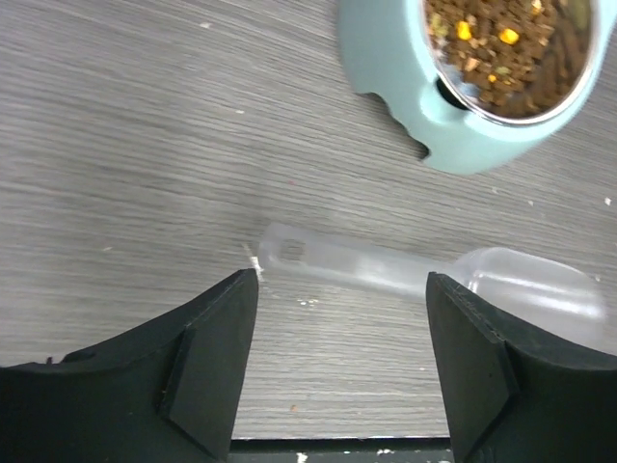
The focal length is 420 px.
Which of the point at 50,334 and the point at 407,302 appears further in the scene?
the point at 407,302

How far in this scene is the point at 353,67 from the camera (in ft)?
0.762

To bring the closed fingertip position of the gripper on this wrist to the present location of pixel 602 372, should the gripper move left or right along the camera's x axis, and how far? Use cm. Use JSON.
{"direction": "right", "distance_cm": 2.5}

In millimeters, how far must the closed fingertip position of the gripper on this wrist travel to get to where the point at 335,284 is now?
101

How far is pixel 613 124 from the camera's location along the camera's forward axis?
30.3 centimetres

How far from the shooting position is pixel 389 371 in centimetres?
26.4

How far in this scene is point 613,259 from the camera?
0.314 meters

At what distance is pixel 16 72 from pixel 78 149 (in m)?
0.040

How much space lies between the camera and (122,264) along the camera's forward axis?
0.217 metres

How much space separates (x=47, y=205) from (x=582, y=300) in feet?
1.172

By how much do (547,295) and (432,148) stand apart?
15.3cm

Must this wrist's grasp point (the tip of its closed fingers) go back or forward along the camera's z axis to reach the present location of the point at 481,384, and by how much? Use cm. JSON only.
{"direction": "back", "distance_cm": 5.8}

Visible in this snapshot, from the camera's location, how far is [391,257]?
25.8 centimetres

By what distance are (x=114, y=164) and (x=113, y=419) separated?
6.81 inches

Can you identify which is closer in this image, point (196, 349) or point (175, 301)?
point (196, 349)

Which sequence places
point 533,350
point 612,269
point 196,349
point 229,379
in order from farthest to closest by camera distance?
point 612,269
point 229,379
point 196,349
point 533,350

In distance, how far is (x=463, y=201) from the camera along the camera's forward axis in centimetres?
27.0

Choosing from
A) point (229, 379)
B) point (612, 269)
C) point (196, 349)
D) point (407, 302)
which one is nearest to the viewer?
point (196, 349)

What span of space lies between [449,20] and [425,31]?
48 millimetres

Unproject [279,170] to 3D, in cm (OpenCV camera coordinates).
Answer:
(-1.6, -3.4, 23.5)

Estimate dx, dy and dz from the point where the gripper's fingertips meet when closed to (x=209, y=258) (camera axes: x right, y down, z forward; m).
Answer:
(-0.063, -0.004, 0.079)

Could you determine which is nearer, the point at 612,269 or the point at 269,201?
the point at 269,201

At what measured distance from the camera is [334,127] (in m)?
0.241

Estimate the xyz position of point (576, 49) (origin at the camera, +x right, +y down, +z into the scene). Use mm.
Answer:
(160, -108, 232)

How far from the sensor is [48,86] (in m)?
0.202

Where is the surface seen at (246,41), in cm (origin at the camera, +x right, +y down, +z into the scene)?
(-3.2, -10.1, 22.5)

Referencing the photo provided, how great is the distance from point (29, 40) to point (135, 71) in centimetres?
4.4
